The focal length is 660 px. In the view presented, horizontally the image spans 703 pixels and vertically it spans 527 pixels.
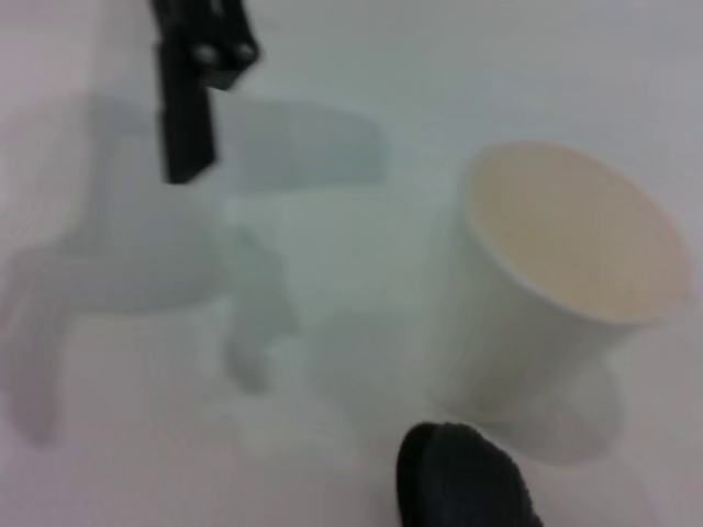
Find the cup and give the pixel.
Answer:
[560,276]

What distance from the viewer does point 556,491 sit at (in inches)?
10.03

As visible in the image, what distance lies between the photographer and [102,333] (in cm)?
24.6

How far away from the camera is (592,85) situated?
1.505 ft

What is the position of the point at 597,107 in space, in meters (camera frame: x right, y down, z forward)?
(0.157, -0.105, 0.442)

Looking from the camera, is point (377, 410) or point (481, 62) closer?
point (377, 410)

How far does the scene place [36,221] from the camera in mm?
269

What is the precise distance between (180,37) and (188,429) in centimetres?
13.6

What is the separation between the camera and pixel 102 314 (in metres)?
0.251

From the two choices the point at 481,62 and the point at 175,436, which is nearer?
the point at 175,436

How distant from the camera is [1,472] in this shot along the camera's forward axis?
0.680 feet

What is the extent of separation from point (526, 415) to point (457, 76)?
0.765ft

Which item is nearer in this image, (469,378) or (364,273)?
(469,378)

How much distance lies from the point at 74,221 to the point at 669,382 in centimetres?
26.9

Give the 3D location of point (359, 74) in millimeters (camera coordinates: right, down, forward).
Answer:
(0, -113, 394)

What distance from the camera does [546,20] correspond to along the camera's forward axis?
19.71 inches

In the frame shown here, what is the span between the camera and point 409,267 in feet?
1.008

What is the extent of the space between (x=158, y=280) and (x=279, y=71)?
16.1cm
